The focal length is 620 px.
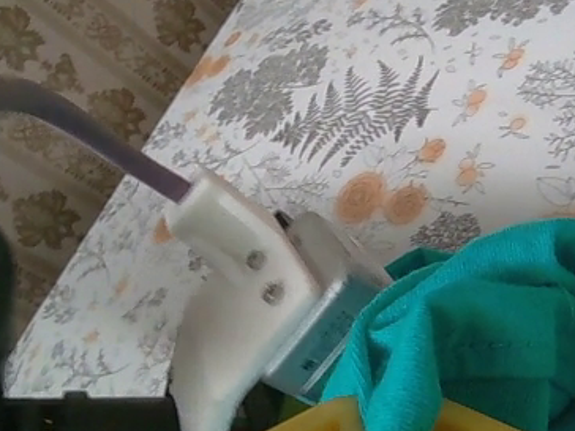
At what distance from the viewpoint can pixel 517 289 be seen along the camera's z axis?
9.7cm

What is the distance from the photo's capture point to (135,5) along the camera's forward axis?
750mm

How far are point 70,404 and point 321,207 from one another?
9.98 inches

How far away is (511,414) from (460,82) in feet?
1.084

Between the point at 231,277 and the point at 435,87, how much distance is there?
0.274m

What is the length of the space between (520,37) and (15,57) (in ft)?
1.741

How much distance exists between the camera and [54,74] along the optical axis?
0.706 meters

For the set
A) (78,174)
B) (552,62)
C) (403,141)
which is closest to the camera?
(552,62)

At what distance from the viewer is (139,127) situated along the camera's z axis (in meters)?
0.770

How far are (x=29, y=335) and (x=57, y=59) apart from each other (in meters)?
0.295

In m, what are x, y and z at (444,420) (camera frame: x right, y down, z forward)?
(0.021, 0.027, 0.080)

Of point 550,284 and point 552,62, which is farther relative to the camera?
point 552,62

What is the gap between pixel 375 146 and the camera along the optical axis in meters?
0.419

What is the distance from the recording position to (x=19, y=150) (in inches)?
27.36

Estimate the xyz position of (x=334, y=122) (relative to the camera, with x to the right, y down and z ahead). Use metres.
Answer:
(0.036, -0.071, 0.468)

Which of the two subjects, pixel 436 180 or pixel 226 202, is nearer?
pixel 226 202

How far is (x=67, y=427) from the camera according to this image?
0.188m

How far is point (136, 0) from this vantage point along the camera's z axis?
0.750 metres

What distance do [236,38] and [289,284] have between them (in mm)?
558

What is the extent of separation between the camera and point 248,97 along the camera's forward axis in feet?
1.917

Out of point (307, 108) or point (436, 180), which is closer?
point (436, 180)

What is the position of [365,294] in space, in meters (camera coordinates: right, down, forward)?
(0.021, 0.021, 0.165)

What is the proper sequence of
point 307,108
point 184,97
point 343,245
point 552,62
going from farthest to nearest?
1. point 184,97
2. point 307,108
3. point 552,62
4. point 343,245
